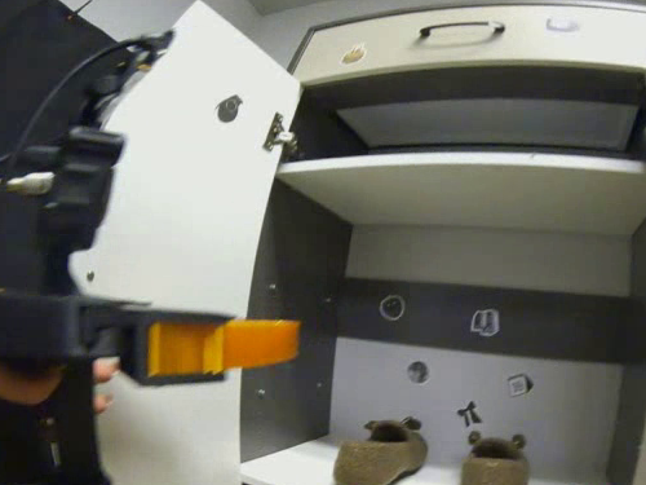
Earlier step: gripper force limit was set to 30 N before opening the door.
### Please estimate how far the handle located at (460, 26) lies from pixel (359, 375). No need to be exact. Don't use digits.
six hundred sixty-seven millimetres

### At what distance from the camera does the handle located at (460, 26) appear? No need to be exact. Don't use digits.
five hundred twenty-five millimetres

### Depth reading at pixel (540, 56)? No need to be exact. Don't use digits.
four hundred forty-four millimetres

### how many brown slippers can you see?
There are two brown slippers.

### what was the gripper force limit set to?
30 N

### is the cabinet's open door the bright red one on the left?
No, the open door is white.

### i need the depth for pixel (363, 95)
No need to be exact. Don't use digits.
six hundred thirty-six millimetres

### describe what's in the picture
A gripper with orange fingers is in front of an open cabinet with a white door, stickers on its back panel and fuzzy brown footwear on the bottom shelf.

